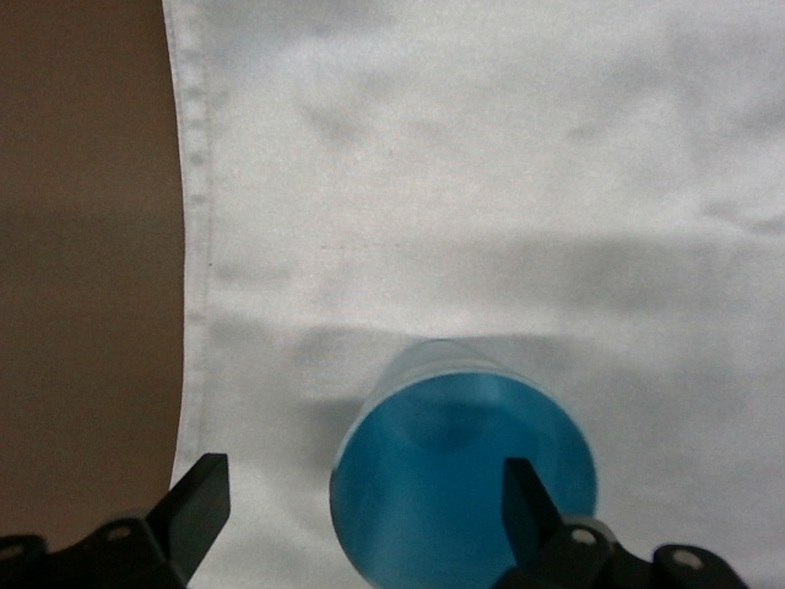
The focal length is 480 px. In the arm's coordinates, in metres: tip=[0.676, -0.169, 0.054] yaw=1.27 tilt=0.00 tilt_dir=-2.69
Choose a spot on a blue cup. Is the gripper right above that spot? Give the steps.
Blue cup: pixel (415, 484)
Going straight down, the gripper lands at: (371, 448)
Gap right in the picture ≈ 0.017 m
Gap up in the picture ≈ -0.015 m
Picture right, in the arm's axes = (cos(yaw), sin(yaw)) = (cos(1.27), sin(1.27)) = (0.296, 0.955)
Picture up, in the arm's axes = (-sin(yaw), cos(yaw)) = (-0.955, 0.296)
Move = gap right × picture right + gap up × picture up = 0.017 × (0.296, 0.955) + (-0.015) × (-0.955, 0.296) = (0.019, 0.012) m
Goal = tip + move = (0.676, -0.169) + (0.019, 0.012) = (0.695, -0.157) m
Distance to move = √(0.019² + 0.012²) = 0.022 m
Lined up (within 0.02 m)? 0.022 ≥ 0.02, so no
